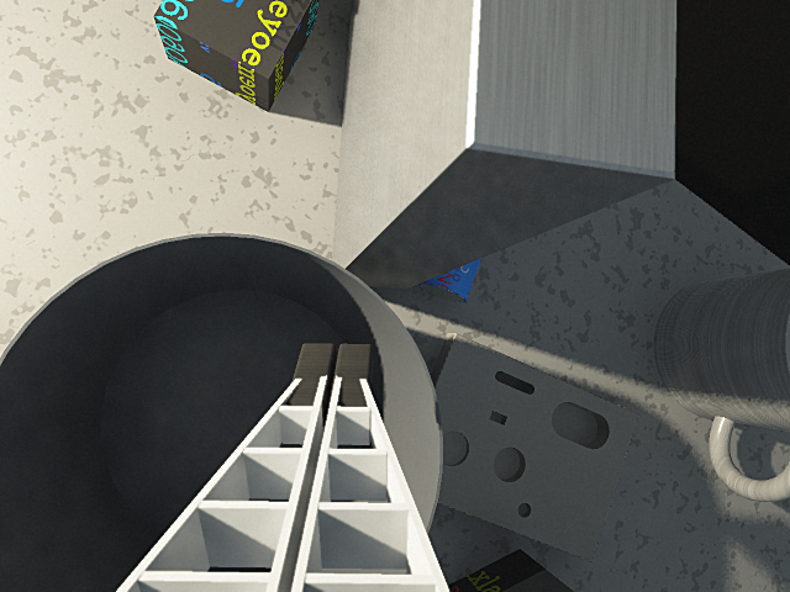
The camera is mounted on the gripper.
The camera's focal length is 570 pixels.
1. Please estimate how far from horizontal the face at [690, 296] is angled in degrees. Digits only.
90
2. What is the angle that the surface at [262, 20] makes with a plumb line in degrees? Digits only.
90
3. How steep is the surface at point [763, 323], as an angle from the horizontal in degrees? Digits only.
90
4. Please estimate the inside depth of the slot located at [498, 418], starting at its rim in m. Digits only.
0.005
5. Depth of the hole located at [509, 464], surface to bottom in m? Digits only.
0.007
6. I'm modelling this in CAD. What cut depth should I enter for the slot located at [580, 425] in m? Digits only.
0.011
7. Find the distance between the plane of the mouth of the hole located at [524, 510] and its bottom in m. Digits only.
0.004
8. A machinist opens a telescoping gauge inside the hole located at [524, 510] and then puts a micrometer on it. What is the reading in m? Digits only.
0.007
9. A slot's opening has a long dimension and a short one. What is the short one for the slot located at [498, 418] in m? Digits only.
0.005
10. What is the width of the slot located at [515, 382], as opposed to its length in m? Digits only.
0.005
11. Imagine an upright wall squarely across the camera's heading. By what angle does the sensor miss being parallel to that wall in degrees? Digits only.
76
